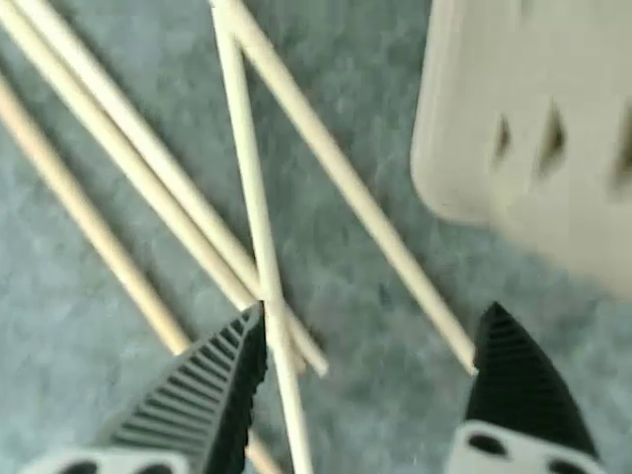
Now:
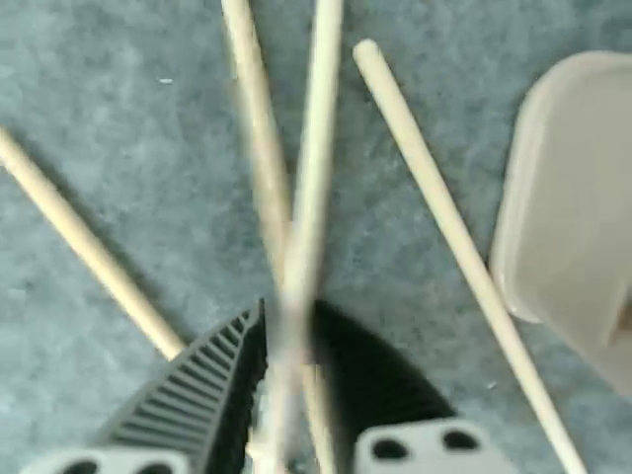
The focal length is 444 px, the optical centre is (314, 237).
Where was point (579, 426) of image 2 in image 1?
hidden
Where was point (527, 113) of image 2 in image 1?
[439, 18]
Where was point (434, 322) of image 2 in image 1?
[361, 226]
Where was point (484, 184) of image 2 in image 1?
[402, 87]
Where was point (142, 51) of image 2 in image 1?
out of view
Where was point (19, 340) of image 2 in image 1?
out of view
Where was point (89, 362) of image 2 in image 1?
[25, 256]
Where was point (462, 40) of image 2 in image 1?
out of view
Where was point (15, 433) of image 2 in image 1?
out of view
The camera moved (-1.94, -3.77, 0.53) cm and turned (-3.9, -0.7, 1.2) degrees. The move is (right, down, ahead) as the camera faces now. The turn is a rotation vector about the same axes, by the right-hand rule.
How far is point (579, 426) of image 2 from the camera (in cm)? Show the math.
Match in image 1: hidden, so can't triangulate
Depth by eye ≈ 14.6 cm
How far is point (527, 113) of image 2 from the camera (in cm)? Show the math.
Match in image 1: (439, 18)
Lens distortion: small
Without the rotation = (439, 18) rotated by (3.9, 0.7, -1.2) degrees = (445, -25)
Parallax in y = -25 − 113 = -138 px
Pixels from centre = -25 − 237 = -262 px
Depth = (focal length × move down − pixels from centre × move ahead) / parallax = (444 × (-3.77) − (-262) × 0.53) / (-138) = (-1673.88 − (-138.86)) / (-138) = -1535.02 / (-138) = 11.1 cm
